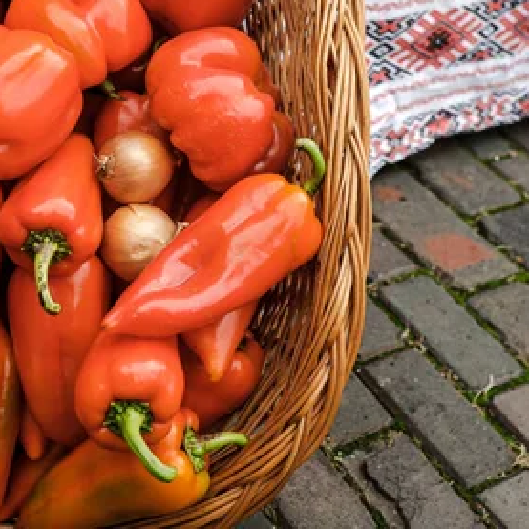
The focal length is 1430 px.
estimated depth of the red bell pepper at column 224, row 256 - 75.0 cm
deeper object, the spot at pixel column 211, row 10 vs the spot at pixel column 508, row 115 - the spot at pixel column 508, row 115
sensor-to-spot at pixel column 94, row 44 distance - 80.2 cm
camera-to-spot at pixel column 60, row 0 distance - 80.6 cm
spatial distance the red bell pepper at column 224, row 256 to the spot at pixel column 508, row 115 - 63.1 cm
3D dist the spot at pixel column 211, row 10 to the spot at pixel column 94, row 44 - 8.3 cm
